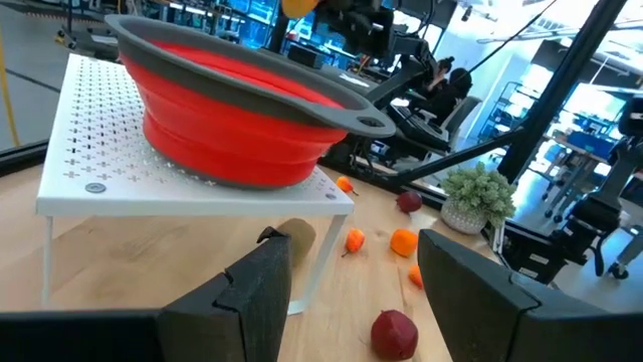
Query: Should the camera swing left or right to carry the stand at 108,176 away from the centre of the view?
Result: right
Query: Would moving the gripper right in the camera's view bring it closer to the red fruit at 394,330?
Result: yes
